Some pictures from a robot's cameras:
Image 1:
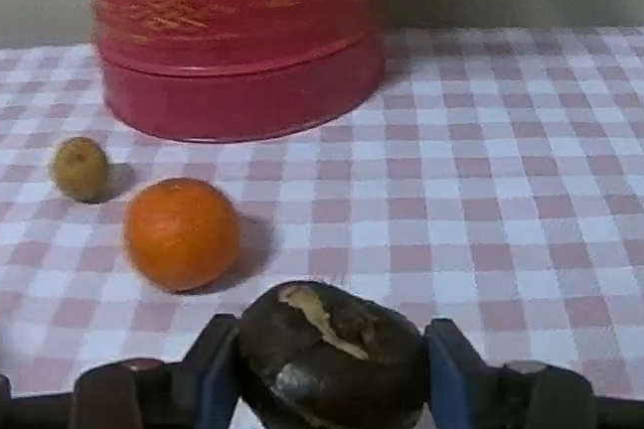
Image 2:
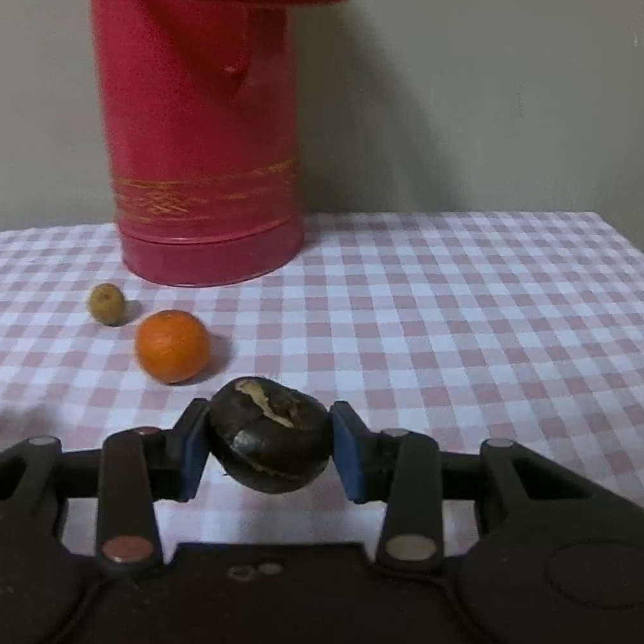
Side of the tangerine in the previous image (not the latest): left.
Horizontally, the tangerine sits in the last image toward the left.
